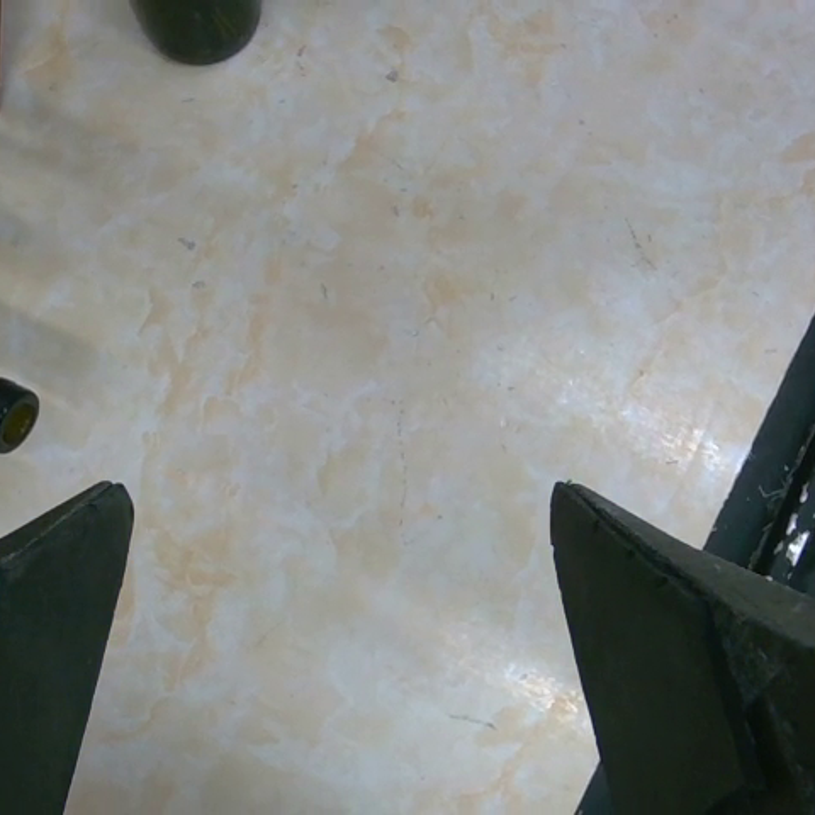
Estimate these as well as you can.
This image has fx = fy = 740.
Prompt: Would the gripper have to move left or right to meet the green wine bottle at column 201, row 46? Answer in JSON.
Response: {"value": "left"}

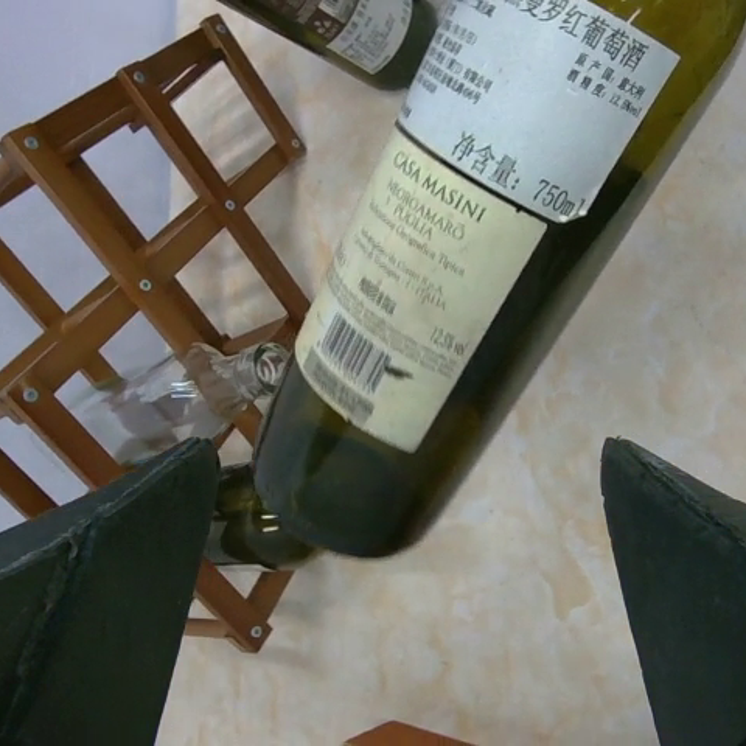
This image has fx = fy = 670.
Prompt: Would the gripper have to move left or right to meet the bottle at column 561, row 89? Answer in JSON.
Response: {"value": "right"}

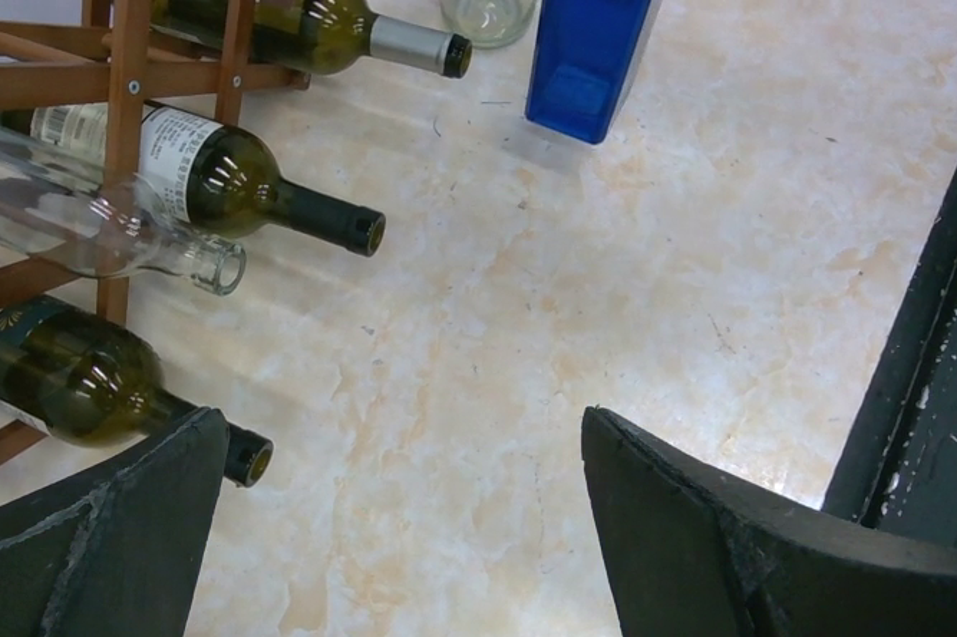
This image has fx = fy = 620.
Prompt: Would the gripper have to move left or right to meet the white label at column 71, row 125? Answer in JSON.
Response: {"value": "left"}

